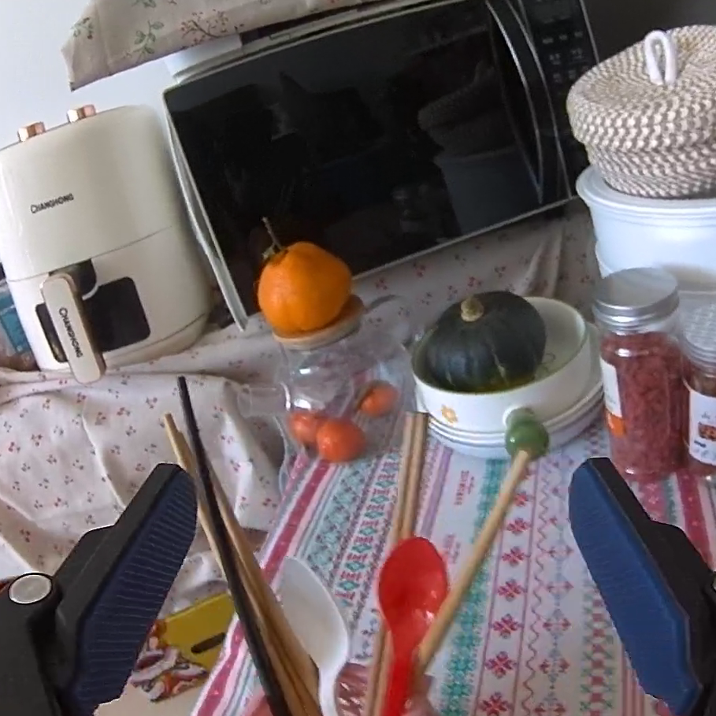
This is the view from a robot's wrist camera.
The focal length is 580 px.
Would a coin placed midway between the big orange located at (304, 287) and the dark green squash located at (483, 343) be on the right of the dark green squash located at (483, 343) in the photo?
No

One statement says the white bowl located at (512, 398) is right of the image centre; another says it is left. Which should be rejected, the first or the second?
The second

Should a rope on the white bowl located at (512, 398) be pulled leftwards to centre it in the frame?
Yes

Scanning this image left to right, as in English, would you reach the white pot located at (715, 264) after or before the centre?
After

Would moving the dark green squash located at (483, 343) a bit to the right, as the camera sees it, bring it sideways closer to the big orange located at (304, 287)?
No

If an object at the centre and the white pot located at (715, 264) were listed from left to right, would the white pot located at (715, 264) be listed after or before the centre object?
After

